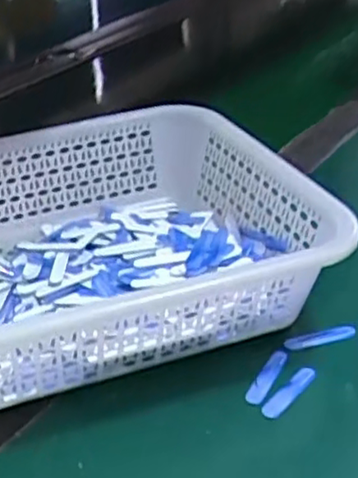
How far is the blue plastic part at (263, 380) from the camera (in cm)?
41.9
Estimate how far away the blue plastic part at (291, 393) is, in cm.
40.6
